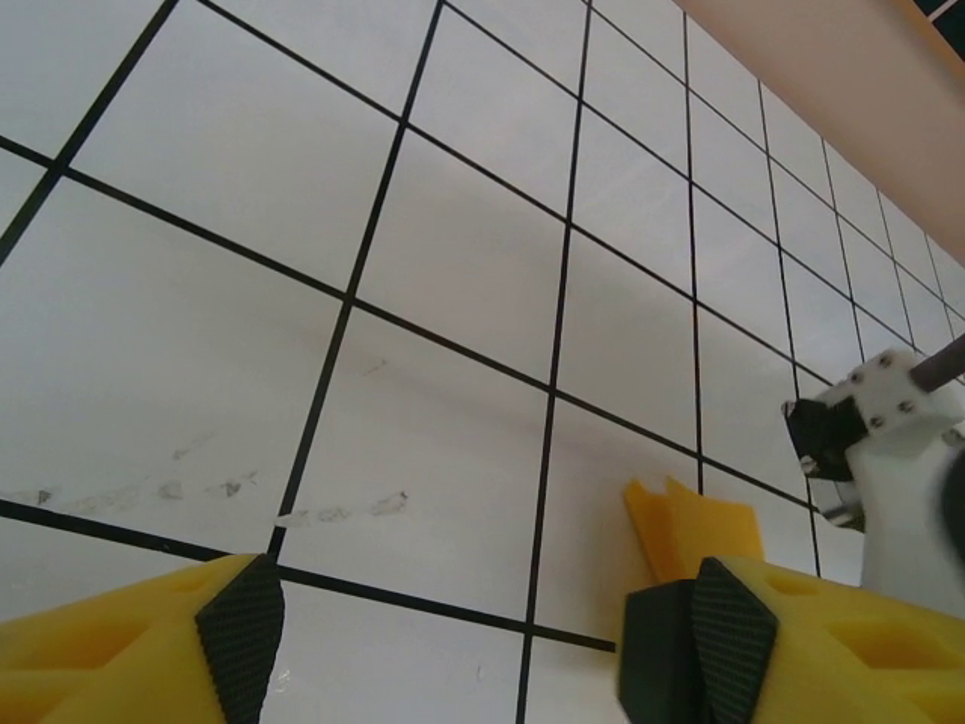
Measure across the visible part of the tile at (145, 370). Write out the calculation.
True span ≈ 9.4 cm
Opposite edges: (101, 518), (186, 235)
Span in the image = √((186 - 101)² + (518 - 235)²) = 295 px
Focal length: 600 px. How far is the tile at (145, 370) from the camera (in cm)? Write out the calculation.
Depth = focal length · true span / span in the image = 600 · 9.4 / 295 = 19.1 cm
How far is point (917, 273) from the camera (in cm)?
61.2
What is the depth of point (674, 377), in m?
0.322
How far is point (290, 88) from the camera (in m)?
0.245
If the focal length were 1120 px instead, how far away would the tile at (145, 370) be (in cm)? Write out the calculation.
Depth = focal length · true span / span in the image = 1120 · 9.4 / 295 = 35.7 cm
